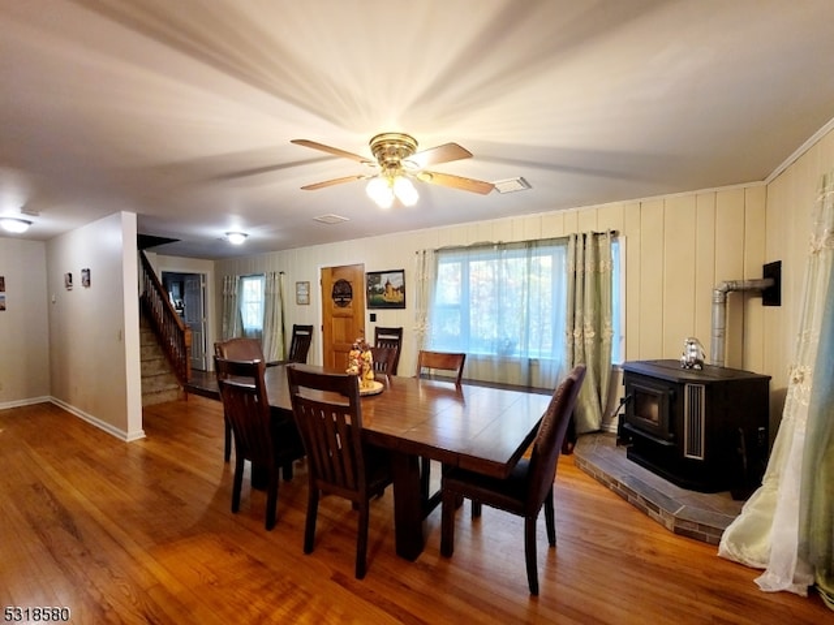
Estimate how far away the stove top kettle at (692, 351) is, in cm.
260.5
